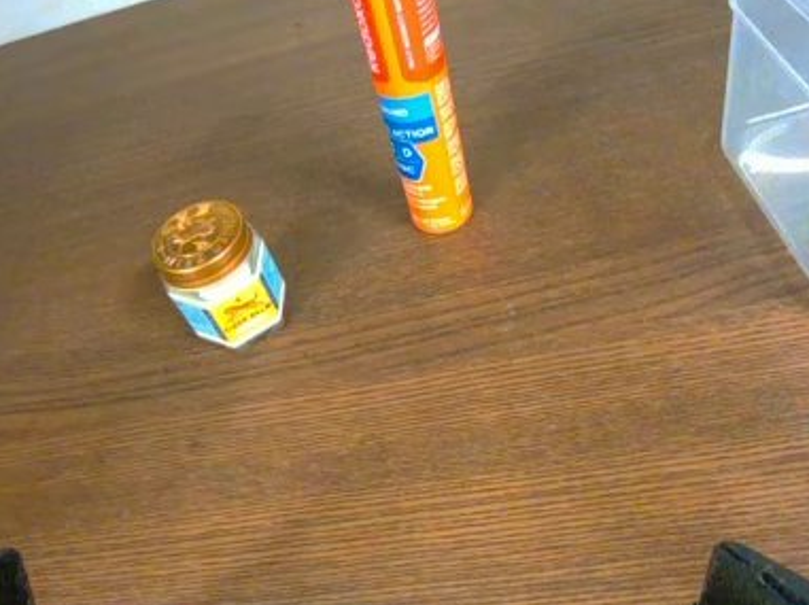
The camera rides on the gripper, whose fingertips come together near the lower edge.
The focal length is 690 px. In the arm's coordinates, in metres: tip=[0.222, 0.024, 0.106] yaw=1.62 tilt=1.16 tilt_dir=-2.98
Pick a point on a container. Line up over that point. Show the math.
Container: pixel (224, 279)
Going straight down, the gripper lands: below the picture
Offset right in the picture ≈ -0.078 m
Offset up in the picture ≈ 0.151 m
Picture right, in the arm's axes = (cos(yaw), sin(yaw)) = (cos(1.62), sin(1.62)) = (-0.049, 0.999)
Picture up, in the arm's axes = (-sin(yaw), cos(yaw)) = (-0.999, -0.049)
Move = offset right · picture right + offset up · picture up = -0.078 · (-0.049, 0.999) + 0.151 · (-0.999, -0.049) = (-0.147, -0.085) m
Goal = tip + move = (0.222, 0.024) + (-0.147, -0.085) = (0.075, -0.061) m
Distance to move = √((-0.147)² + (-0.085)²) = 0.170 m
Lined up before moving (within 0.02 m)? 0.170 ≥ 0.02, so no
